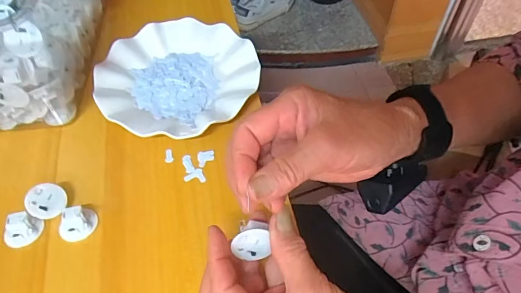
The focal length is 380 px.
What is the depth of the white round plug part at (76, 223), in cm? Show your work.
Opposite edges: (59, 224), (98, 224)
Actual size ~ 3.4 cm
Size in pixels = 98 - 59 = 39 px
Depth = focal length * actual size / size in pixels = 380 * 3.4 / 39 = 33.1 cm
